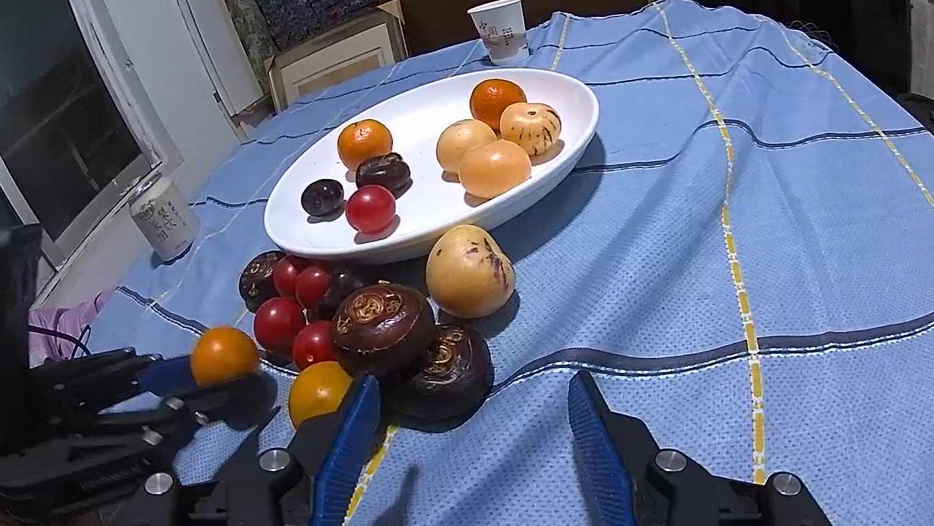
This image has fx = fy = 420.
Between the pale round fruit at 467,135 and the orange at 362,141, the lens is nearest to the pale round fruit.
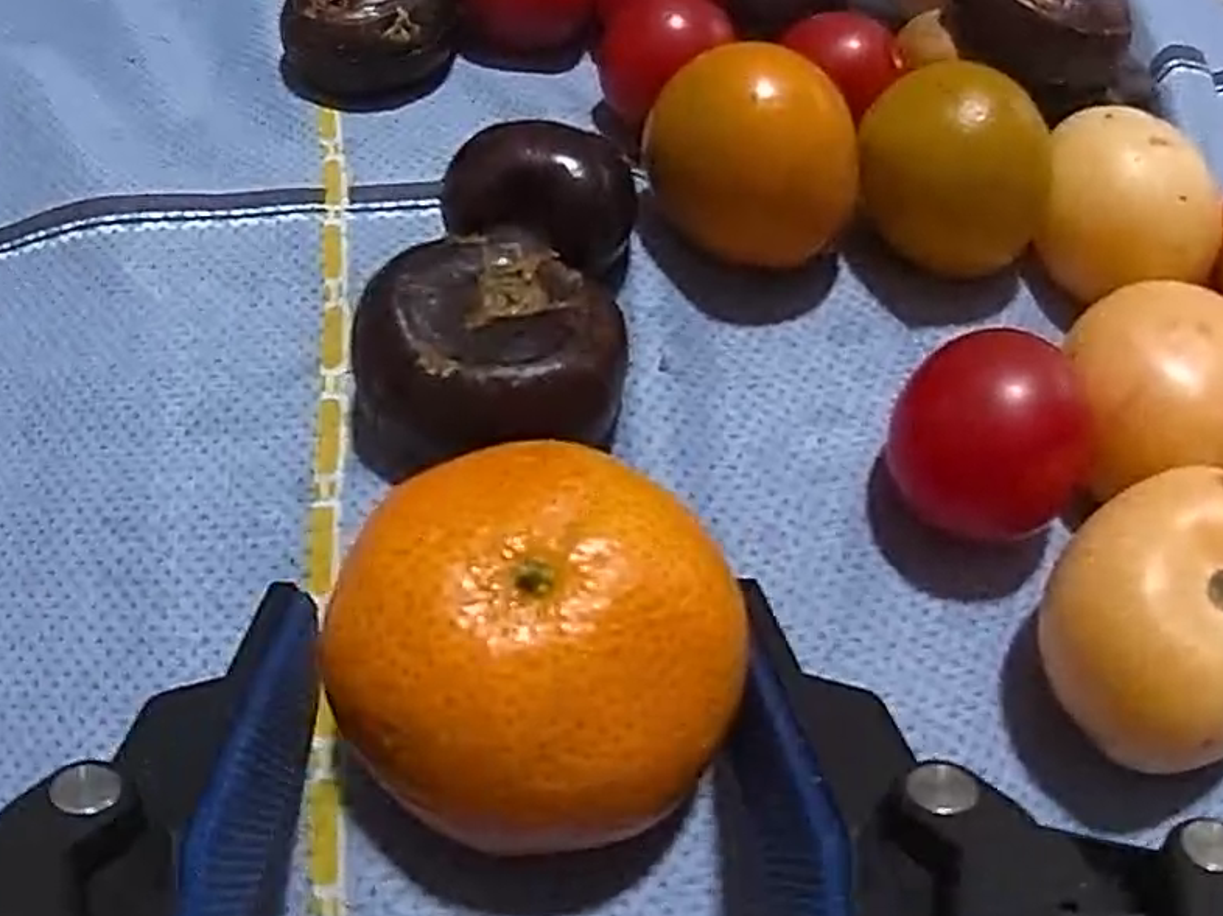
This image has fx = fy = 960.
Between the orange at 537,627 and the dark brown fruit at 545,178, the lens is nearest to the orange.
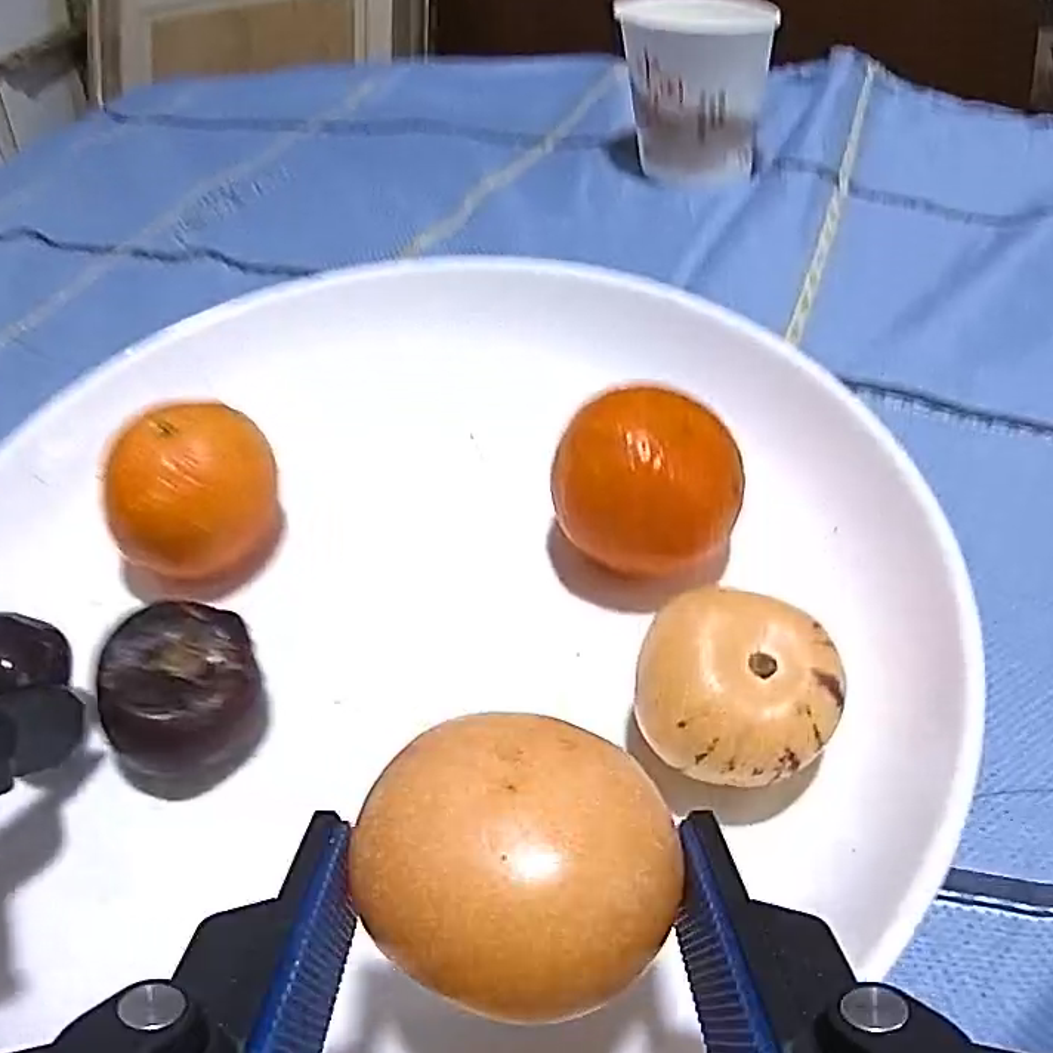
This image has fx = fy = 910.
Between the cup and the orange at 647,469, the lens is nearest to the orange.
